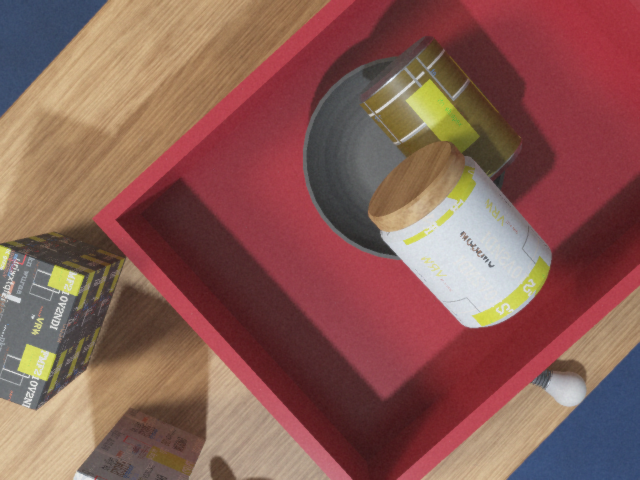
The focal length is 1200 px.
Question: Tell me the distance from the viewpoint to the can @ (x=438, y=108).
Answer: The can @ (x=438, y=108) sits about 862 millimeters away.

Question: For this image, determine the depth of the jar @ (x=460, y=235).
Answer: The jar @ (x=460, y=235) sits about 806 millimeters away.

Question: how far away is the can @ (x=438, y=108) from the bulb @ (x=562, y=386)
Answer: That's roughly 259 millimeters.

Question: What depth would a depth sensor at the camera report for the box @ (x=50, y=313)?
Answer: Approximately 814 millimeters.

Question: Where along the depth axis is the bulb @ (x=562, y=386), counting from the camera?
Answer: Around 961 millimeters.

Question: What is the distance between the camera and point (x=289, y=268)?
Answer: It's about 980 millimeters away.

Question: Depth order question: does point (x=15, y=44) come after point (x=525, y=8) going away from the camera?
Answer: yes

